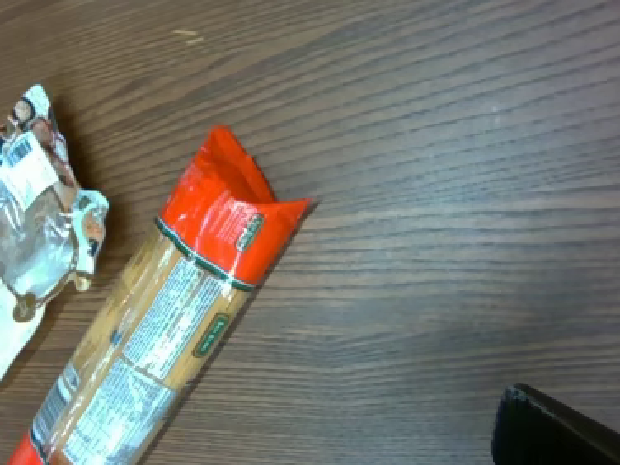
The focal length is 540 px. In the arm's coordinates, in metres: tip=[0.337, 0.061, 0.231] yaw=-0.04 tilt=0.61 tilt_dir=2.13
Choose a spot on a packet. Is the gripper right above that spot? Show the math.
Packet: at (12, 244)
Spot straight below the gripper: (384, 300)
Error right in the picture ≈ -0.267 m
Error up in the picture ≈ 0.032 m
Picture right, in the arm's axes = (cos(yaw), sin(yaw)) = (cos(-0.04), sin(-0.04)) = (0.999, -0.040)
Picture up, in the arm's axes = (-sin(yaw), cos(yaw)) = (0.040, 0.999)
Move = error right × picture right + error up × picture up = -0.267 × (0.999, -0.040) + 0.032 × (0.040, 0.999) = (-0.265, 0.043) m
New position = tip + move = (0.337, 0.061) + (-0.265, 0.043) = (0.072, 0.104) m
Length of the move = √((-0.265)² + 0.043²) = 0.268 m
Lined up (within 0.02 m)? 0.268 ≥ 0.02, so no
